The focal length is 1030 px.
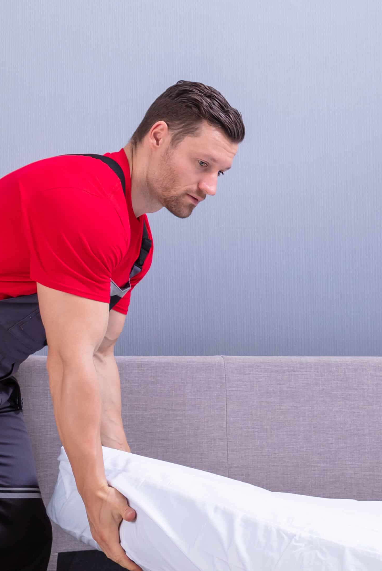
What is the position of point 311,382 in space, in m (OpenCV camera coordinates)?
(0.27, 0.22, 2.28)

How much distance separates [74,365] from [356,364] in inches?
40.1

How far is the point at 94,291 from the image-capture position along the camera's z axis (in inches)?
61.0

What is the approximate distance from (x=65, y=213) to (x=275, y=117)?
112 centimetres

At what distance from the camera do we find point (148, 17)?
246cm

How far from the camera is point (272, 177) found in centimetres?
255

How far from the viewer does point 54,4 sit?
2364 mm

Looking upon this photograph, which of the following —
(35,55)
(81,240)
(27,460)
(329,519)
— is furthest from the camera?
(35,55)

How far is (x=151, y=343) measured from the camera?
94.0 inches

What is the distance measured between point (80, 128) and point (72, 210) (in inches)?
32.8

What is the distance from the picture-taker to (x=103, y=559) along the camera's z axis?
208cm

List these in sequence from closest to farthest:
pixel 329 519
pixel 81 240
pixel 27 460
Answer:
1. pixel 329 519
2. pixel 81 240
3. pixel 27 460

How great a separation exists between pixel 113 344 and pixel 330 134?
863mm

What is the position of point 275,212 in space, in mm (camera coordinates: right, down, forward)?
(207, -177, 2546)

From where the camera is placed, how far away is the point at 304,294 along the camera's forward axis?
2560mm

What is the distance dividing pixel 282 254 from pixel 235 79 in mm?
436

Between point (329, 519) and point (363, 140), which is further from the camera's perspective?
point (363, 140)

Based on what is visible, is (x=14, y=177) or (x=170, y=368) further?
(x=170, y=368)

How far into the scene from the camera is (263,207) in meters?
2.53

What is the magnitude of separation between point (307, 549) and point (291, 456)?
1.08m

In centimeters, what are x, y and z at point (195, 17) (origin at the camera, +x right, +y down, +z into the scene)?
(1, -63, 251)

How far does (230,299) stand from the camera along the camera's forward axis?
2478mm

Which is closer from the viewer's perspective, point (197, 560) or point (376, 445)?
point (197, 560)
